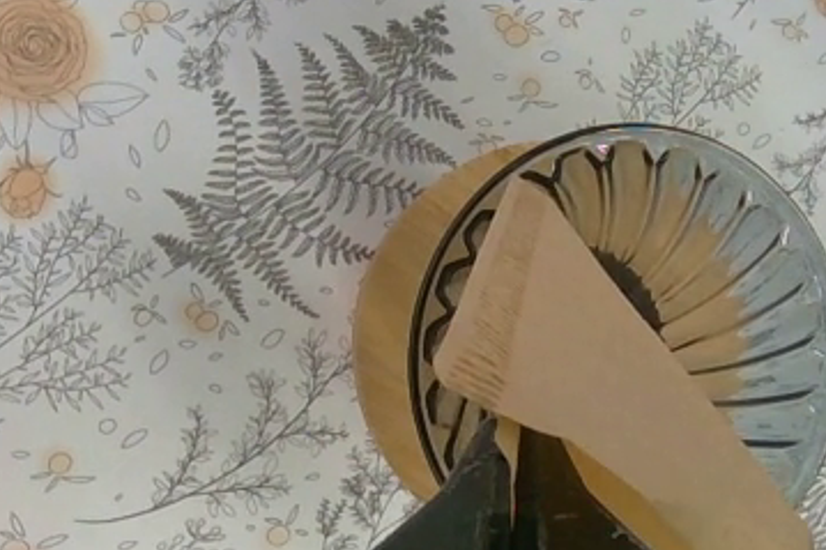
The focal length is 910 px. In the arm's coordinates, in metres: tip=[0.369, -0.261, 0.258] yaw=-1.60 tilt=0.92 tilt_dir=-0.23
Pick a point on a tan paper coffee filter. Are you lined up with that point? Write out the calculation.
Tan paper coffee filter: pixel (606, 413)
Going straight down, the gripper lands at: (371, 381)
Offset right in the picture ≈ 0.015 m
Offset up in the picture ≈ 0.005 m (measured in the arm's xy plane; from this camera angle, the point appears below the landing spot)
Picture right, in the arm's axes = (cos(yaw), sin(yaw)) = (cos(-1.60), sin(-1.60)) = (-0.029, -1.000)
Picture up, in the arm's axes = (-sin(yaw), cos(yaw)) = (1.000, -0.029)
Move = offset right × picture right + offset up × picture up = 0.015 × (-0.029, -1.000) + 0.005 × (1.000, -0.029) = (0.005, -0.015) m
Goal = tip + move = (0.369, -0.261) + (0.005, -0.015) = (0.374, -0.276) m
Distance to move = √(0.005² + (-0.015)²) = 0.016 m
Lined up (within 0.02 m)? 0.016 < 0.02, so yes
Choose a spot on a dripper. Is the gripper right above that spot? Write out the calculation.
Dripper: pixel (721, 275)
Going straight down, the gripper lands at: (371, 381)
Offset right in the picture ≈ 0.074 m
Offset up in the picture ≈ 0.034 m
Picture right, in the arm's axes = (cos(yaw), sin(yaw)) = (cos(-1.60), sin(-1.60)) = (-0.029, -1.000)
Picture up, in the arm's axes = (-sin(yaw), cos(yaw)) = (1.000, -0.029)
Move = offset right × picture right + offset up × picture up = 0.074 × (-0.029, -1.000) + 0.034 × (1.000, -0.029) = (0.032, -0.075) m
Goal = tip + move = (0.369, -0.261) + (0.032, -0.075) = (0.401, -0.336) m
Distance to move = √(0.032² + (-0.075)²) = 0.082 m
Lined up (within 0.02 m)? 0.082 ≥ 0.02, so no
